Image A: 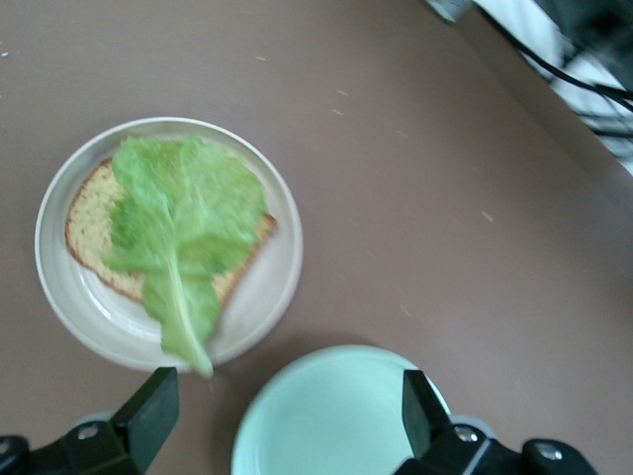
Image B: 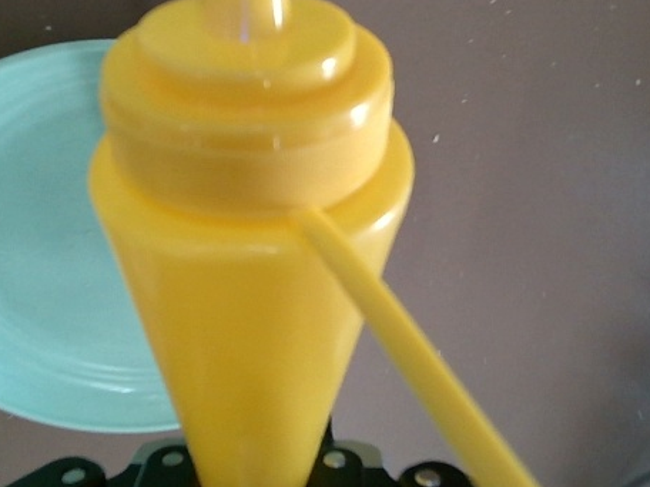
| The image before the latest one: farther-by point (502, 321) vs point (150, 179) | 10.4 cm |
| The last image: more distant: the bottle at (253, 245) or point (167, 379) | point (167, 379) |
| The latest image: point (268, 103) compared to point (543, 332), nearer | point (268, 103) |
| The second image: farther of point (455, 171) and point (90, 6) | point (455, 171) |
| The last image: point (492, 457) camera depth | 6.9 cm |
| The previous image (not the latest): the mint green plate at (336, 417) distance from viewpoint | 33.2 cm |
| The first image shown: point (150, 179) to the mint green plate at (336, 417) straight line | 24.7 cm |
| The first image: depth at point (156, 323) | 29.6 cm |
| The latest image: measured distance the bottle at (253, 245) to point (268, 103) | 2.4 cm |
